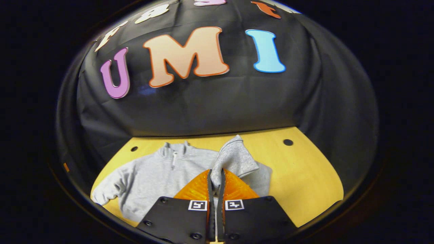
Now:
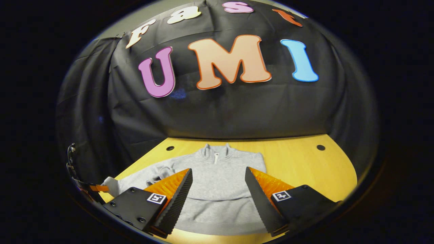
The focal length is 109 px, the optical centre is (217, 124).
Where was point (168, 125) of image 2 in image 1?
[129, 126]
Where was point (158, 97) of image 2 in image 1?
[117, 98]
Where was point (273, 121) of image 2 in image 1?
[232, 115]
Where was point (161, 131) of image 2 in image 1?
[126, 132]
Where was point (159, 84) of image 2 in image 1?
[117, 85]
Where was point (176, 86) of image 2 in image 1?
[132, 86]
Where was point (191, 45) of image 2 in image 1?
[146, 43]
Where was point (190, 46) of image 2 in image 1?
[145, 44]
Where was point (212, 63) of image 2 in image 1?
[164, 60]
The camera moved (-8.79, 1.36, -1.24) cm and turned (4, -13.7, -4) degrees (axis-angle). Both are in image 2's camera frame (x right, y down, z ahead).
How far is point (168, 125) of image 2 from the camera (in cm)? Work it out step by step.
In image 1: (129, 126)
Lens distortion: too large to triangulate
Depth ~ 62.8 cm
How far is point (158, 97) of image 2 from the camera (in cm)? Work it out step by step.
In image 1: (117, 98)
Lens distortion: too large to triangulate
Depth ~ 54.7 cm
